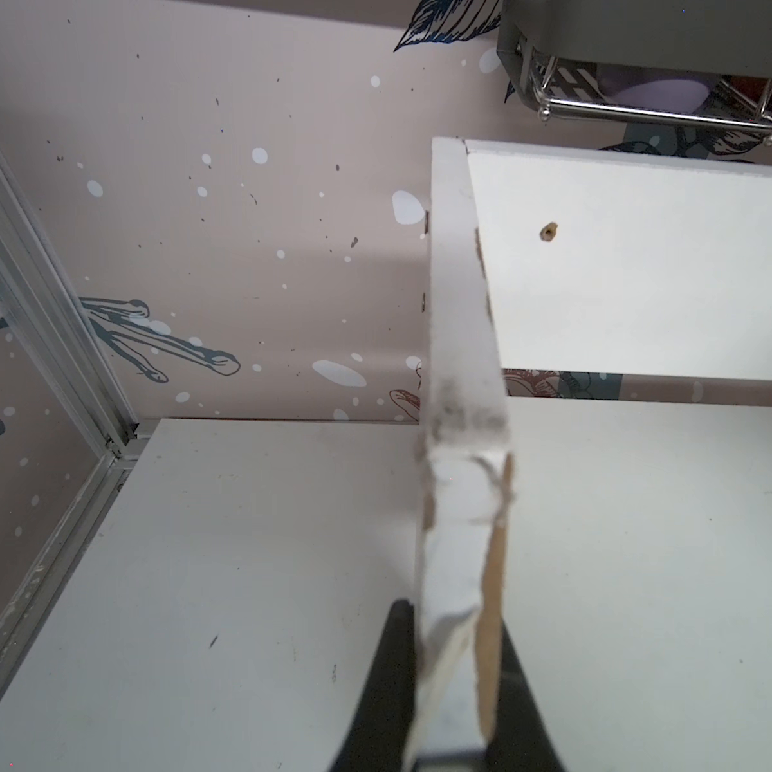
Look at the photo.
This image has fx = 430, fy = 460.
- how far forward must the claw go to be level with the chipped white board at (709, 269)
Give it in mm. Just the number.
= 94
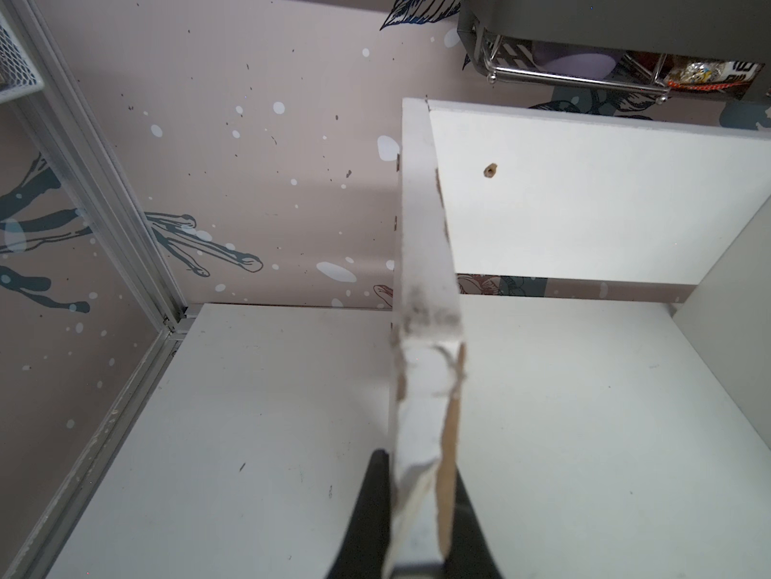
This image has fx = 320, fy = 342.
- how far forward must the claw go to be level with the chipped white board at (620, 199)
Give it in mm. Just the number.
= 96
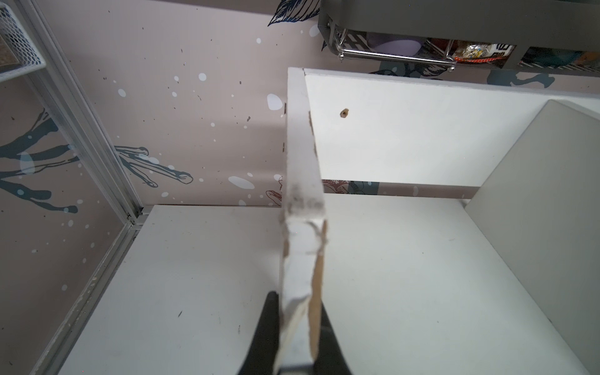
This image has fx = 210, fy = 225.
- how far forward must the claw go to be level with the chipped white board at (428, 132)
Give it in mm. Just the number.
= 94
